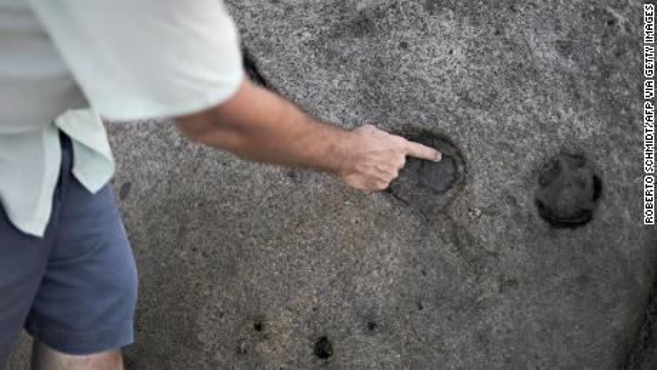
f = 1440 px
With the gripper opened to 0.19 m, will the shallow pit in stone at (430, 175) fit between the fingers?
yes
